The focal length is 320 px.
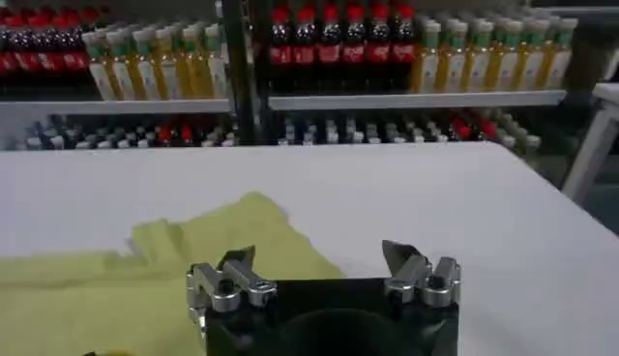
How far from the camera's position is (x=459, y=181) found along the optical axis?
42.0 centimetres

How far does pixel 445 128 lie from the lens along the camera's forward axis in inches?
43.79

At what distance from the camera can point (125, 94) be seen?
100.3 centimetres

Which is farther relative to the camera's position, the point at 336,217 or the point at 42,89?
the point at 42,89

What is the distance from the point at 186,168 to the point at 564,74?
108.8 centimetres

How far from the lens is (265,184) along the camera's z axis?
423 millimetres

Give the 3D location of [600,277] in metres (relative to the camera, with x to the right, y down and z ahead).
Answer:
(0.252, 0.081, 0.279)

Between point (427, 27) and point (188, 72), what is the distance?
72.2 cm

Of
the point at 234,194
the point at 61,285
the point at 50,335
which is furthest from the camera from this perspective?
the point at 234,194

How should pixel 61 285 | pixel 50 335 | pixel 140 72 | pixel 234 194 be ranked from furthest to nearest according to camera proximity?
pixel 140 72
pixel 234 194
pixel 61 285
pixel 50 335

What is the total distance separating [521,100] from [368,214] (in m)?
0.861

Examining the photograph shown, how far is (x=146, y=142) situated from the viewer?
1094 mm

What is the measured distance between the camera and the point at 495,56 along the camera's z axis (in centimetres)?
91.7

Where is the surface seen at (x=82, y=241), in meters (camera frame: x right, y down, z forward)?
(-0.240, 0.059, 0.330)

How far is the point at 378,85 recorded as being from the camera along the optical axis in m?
0.986

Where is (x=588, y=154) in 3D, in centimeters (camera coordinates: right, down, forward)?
(73.6, -8.0, 84.7)

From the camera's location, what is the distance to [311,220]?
35.5 cm

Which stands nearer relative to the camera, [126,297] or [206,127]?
[126,297]

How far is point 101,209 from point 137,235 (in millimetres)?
84

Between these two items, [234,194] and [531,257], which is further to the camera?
[234,194]

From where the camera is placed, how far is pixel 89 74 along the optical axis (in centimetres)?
99.0

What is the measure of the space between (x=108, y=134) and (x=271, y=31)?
0.726 m

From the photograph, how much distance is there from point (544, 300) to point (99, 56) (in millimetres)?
1193
